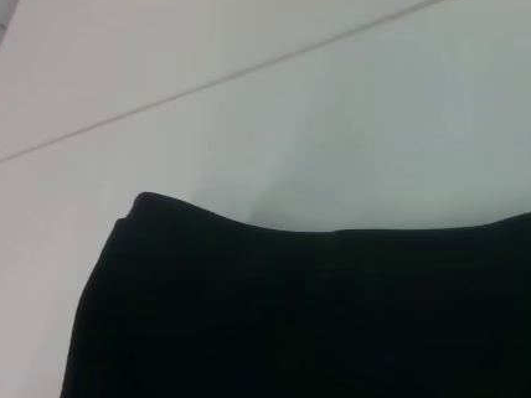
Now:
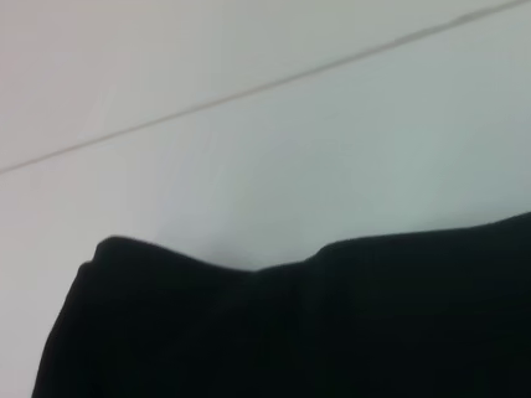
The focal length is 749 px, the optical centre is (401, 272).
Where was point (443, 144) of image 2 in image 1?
[471, 101]
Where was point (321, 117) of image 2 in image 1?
[353, 78]
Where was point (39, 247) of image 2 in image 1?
[88, 214]
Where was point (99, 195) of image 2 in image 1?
[143, 162]
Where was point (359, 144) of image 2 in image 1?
[389, 104]
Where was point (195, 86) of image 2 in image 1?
[230, 52]
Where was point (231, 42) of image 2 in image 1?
[263, 7]
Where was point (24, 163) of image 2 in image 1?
[70, 133]
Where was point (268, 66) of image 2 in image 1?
[300, 29]
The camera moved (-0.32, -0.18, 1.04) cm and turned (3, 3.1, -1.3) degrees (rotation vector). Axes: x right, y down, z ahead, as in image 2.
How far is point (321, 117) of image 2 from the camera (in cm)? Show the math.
Match in image 1: (353, 78)
Lens distortion: small
With the camera's turn undone = (353, 78) rotated by (-3, -3.1, 1.3) degrees = (317, 117)
Shift in x = 317 - 321 = -4 px, too small to triangulate
Depth by eye ≈ 35.9 cm
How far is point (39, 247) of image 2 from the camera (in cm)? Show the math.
Match in image 1: (88, 214)
Lens distortion: small
With the camera's turn undone = (88, 214) rotated by (-3, -3.1, 1.3) degrees = (41, 245)
Shift in x = 41 - 39 = 2 px, too small to triangulate
Depth by eye ≈ 46.1 cm
